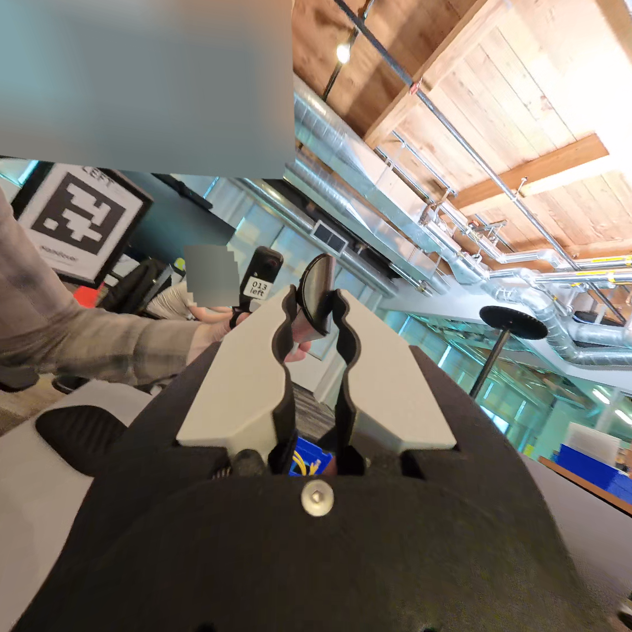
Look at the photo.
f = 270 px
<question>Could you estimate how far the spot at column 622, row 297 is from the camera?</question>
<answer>Maybe 2.92 m.</answer>
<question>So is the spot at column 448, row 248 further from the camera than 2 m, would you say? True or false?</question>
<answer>true</answer>
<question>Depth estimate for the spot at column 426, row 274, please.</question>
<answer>That's 3.96 m.</answer>
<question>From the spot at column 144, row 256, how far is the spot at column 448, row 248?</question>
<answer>Approximately 3.86 m.</answer>
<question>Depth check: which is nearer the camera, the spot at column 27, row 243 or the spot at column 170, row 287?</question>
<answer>Looks like the spot at column 27, row 243.</answer>
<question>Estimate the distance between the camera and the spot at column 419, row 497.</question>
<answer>0.05 m from the camera.</answer>
